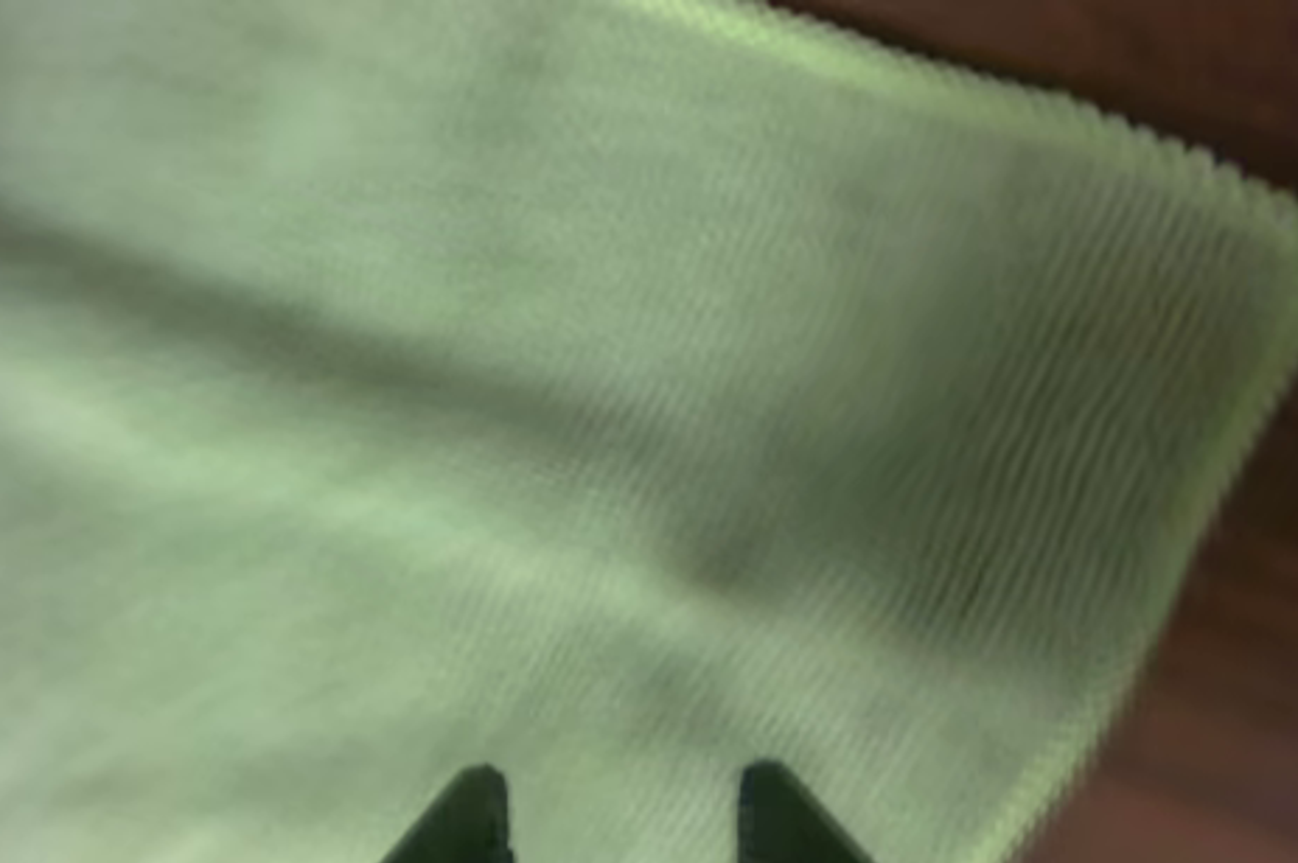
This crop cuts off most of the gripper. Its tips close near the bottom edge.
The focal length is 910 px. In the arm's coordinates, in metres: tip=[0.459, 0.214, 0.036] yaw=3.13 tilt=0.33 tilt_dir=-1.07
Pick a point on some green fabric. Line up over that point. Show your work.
Green fabric: at (578, 390)
Spot straight below the gripper: (662, 683)
Offset right in the picture: about -0.013 m
Offset up in the picture: about 0.045 m
Picture right, in the arm's axes = (cos(yaw), sin(yaw)) = (cos(3.13), sin(3.13)) = (-1.000, 0.012)
Picture up, in the arm's axes = (-sin(yaw), cos(yaw)) = (-0.012, -1.000)
Move = offset right * picture right + offset up * picture up = -0.013 * (-1.000, 0.012) + 0.045 * (-0.012, -1.000) = (0.012, -0.045) m
New position = tip + move = (0.459, 0.214) + (0.012, -0.045) = (0.471, 0.169) m
Distance to move = sqrt(0.012^2 + (-0.045)^2) = 0.047 m
Lined up before moving (within 0.02 m)? 0.047 >= 0.02, so no
